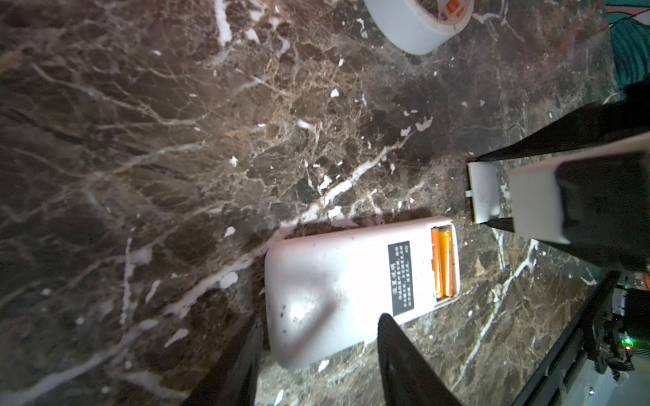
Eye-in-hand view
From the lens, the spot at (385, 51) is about 6 in away.
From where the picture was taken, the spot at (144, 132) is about 4 in away.
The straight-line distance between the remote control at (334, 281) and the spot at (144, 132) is 4 in.
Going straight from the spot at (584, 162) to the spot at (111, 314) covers 7 in.
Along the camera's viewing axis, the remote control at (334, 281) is 4 in out.
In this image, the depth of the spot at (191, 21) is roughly 4 in.
